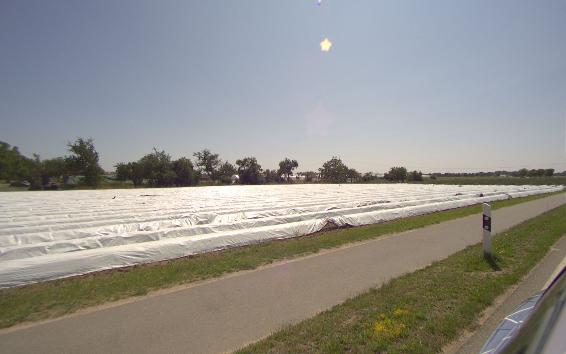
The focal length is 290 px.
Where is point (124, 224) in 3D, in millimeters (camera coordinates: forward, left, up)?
(12790, 6775, -2138)

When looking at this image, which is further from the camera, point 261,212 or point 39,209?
point 39,209

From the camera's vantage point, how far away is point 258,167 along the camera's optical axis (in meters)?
78.1

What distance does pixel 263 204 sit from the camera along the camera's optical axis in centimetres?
2021

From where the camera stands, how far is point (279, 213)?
15.9 metres

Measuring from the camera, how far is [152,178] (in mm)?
60461

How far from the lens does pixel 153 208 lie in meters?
17.8

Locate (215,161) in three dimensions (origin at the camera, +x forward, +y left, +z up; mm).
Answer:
(75693, 16571, 3122)

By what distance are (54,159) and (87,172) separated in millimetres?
6983

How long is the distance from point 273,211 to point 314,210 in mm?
2968

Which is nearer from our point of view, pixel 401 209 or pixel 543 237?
pixel 543 237

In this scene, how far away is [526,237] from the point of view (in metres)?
7.30

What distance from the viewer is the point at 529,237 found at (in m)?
7.30

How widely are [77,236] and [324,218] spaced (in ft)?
29.7

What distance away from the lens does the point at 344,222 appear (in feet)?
41.1

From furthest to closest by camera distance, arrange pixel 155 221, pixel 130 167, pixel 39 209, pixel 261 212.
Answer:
pixel 130 167 > pixel 39 209 > pixel 261 212 > pixel 155 221

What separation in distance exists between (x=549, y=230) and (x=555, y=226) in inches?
44.0

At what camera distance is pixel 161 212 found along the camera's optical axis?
15985 millimetres

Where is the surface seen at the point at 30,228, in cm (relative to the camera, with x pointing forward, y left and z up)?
(1096, 933, -197)

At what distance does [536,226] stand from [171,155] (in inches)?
2587

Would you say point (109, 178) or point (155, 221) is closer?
point (155, 221)

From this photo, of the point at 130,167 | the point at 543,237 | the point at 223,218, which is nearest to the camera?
the point at 543,237

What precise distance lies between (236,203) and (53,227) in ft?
37.0
